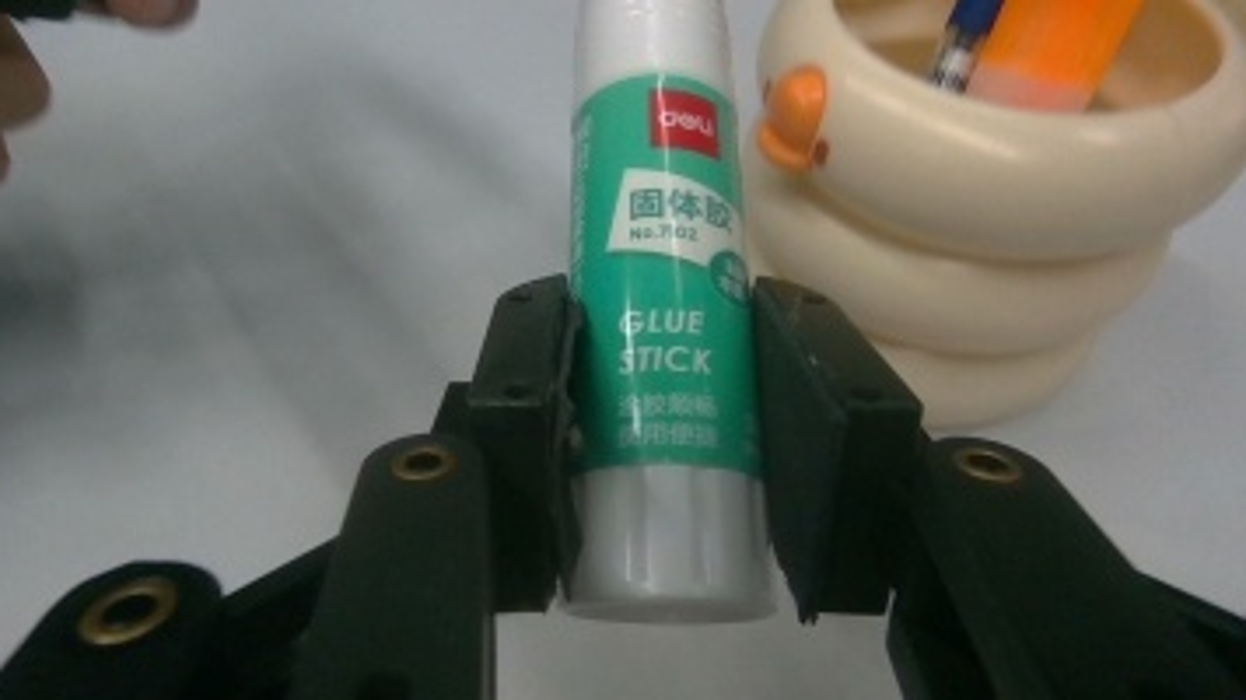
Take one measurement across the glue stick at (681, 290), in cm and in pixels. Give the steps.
True size ≈ 1.9 cm
Edges: (575, 290), (747, 290)
Apparent size = 747 − 575 = 172 px
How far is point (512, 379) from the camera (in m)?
0.068
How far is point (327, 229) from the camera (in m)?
0.268
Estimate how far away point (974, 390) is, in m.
0.186
